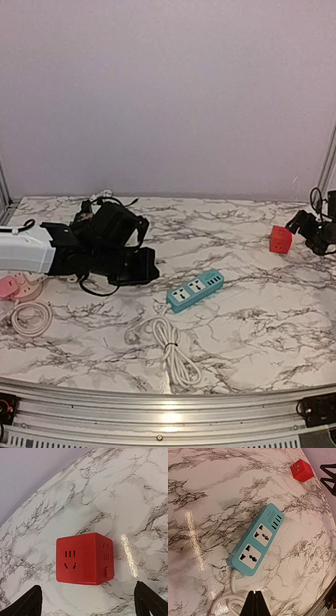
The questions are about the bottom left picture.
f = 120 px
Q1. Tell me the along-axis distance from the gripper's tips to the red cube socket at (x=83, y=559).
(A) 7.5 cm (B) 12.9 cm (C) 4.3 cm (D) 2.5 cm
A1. C

